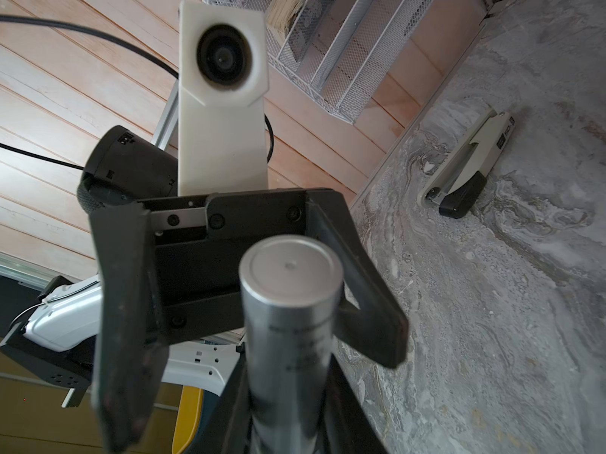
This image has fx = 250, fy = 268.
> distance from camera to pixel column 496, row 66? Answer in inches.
16.7 inches
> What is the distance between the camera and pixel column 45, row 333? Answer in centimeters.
27.6 centimeters
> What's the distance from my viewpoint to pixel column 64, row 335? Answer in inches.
11.1 inches
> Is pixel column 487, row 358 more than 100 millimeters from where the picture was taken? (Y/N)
Y
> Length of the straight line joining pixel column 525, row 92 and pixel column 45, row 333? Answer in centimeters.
67.4 centimeters
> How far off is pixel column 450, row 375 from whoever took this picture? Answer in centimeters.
30.4 centimeters
